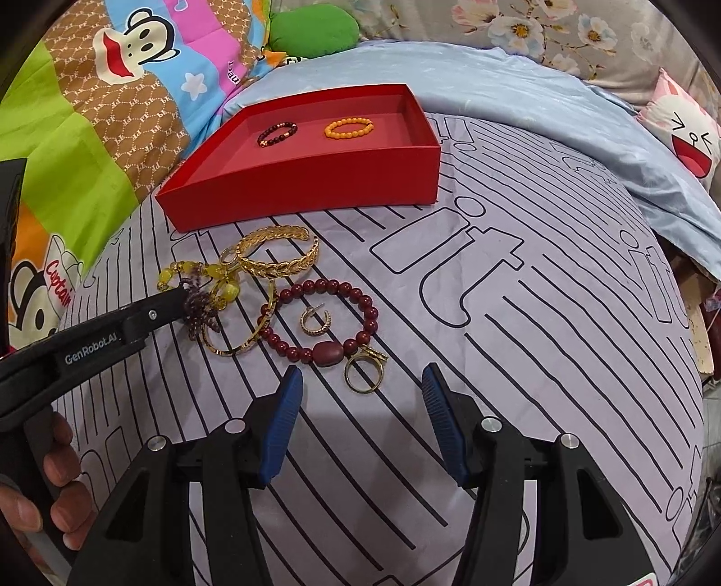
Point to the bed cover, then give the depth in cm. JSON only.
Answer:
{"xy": [517, 315], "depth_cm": 14.6}

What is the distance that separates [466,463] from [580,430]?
0.326 ft

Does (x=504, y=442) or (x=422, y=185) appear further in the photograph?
(x=422, y=185)

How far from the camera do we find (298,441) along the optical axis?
4.88 inches

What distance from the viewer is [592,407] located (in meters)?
0.109

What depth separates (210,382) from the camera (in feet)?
0.473

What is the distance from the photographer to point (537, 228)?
18.4cm

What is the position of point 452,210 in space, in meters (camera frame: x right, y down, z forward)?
(0.069, -0.072, 0.200)

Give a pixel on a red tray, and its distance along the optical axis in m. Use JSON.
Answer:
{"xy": [315, 180], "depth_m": 0.185}

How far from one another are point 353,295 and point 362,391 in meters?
0.056

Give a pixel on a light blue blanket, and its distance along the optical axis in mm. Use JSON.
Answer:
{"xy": [540, 104], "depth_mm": 309}

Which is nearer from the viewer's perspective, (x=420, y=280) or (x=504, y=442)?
(x=504, y=442)

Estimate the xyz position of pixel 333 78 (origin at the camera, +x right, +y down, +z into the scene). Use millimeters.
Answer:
(-53, -412, 388)

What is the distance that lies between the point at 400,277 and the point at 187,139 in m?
0.450

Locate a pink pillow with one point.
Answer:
(689, 131)

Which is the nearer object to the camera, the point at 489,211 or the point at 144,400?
the point at 144,400

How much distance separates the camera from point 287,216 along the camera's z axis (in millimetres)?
214

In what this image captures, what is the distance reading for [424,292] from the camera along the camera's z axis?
6.40 inches

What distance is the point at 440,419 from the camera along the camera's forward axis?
0.093m

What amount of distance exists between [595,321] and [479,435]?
0.449 feet

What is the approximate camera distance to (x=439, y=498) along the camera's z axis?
0.333 ft
